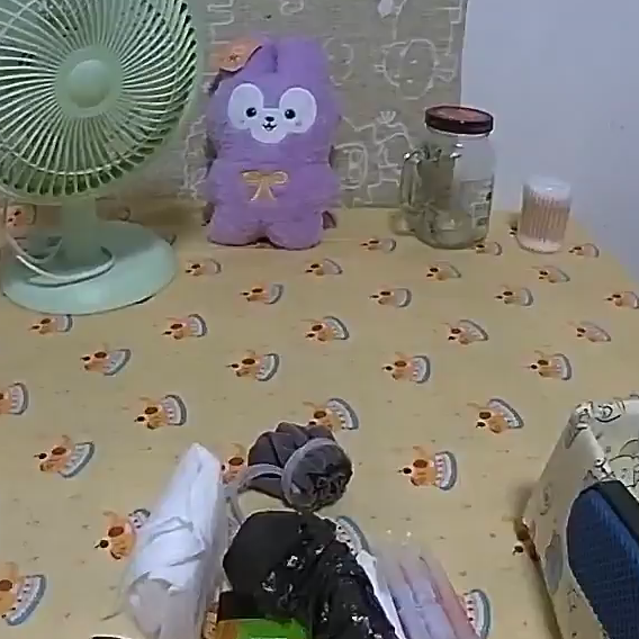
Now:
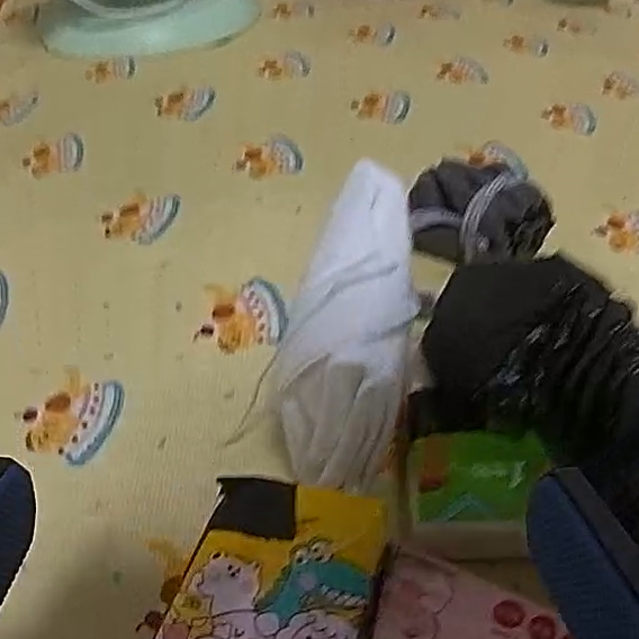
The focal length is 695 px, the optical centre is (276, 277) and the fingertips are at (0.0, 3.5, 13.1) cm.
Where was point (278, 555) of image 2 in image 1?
out of view
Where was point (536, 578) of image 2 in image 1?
out of view
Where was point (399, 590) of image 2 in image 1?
out of view
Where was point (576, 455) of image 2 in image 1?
[314, 635]
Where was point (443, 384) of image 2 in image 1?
[236, 589]
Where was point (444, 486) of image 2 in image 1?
out of view
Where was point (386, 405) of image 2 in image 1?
[186, 603]
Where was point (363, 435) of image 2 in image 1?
[175, 619]
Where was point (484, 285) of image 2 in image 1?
[263, 527]
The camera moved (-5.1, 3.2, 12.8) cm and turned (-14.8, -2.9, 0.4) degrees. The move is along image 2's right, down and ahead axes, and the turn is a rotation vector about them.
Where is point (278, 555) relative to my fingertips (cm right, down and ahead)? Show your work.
Same point in image 1: out of view, so can't triangulate
Depth by eye ≈ 16.1 cm
Right of the camera ≈ 0.1 cm
Down from the camera ≈ 6.8 cm
Offset = (right, down, depth) - fingertips = (0.1, 6.8, 16.1) - (0.0, 3.5, 13.1) = (0.1, 3.3, 3.0) cm
Between the fingers? no
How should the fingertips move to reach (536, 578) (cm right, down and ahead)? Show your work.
Same point in image 1: out of view, so can't triangulate
Depth by eye ≈ 18.1 cm
Right of the camera ≈ 7.7 cm
Down from the camera ≈ 8.9 cm
Offset = (right, down, depth) - fingertips = (7.7, 8.9, 18.1) - (0.0, 3.5, 13.1) = (7.7, 5.4, 5.0) cm
Between the fingers? no
